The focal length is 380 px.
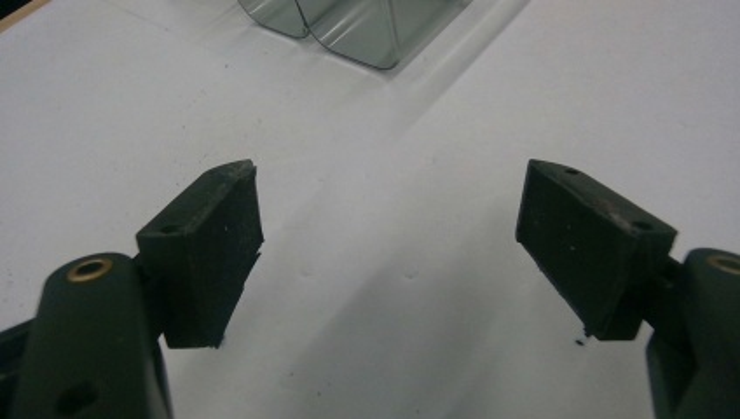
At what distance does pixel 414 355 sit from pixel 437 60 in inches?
5.18

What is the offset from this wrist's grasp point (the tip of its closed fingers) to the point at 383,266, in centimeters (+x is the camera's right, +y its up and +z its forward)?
(-0.1, -2.3, 2.0)

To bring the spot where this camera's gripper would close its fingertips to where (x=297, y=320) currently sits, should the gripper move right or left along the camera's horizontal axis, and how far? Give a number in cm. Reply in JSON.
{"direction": "left", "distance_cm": 2.9}

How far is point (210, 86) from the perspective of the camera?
0.665ft

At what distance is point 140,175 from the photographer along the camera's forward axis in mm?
177

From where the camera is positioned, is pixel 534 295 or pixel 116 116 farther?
pixel 116 116

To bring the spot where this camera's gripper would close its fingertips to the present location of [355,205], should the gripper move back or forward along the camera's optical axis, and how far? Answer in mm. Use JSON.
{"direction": "forward", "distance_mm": 35}

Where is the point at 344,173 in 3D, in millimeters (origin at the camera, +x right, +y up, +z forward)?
(-10, 15, 152)

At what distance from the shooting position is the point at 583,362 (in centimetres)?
10.1

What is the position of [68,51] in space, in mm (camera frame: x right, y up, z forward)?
(-207, 109, 258)

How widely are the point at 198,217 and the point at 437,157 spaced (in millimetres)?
96

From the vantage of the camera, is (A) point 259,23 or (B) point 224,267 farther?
(A) point 259,23

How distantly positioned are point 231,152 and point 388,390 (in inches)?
4.80

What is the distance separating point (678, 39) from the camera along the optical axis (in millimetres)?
153

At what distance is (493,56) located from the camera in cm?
17.0

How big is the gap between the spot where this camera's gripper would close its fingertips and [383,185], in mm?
38

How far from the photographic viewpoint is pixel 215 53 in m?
0.219

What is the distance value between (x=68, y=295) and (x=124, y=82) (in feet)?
0.675

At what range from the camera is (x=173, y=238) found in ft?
0.228

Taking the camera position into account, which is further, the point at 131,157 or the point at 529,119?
the point at 131,157

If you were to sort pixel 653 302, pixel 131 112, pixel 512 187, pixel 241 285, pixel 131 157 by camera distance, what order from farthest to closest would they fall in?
pixel 131 112, pixel 131 157, pixel 512 187, pixel 241 285, pixel 653 302

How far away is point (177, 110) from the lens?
0.197m

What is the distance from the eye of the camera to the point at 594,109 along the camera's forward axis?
0.144m

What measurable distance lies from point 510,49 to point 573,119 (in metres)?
0.049

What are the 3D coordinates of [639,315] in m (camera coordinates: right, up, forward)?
(0.054, -0.021, 0.075)

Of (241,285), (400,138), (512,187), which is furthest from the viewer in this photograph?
(400,138)

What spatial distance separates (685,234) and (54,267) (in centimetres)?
23.1
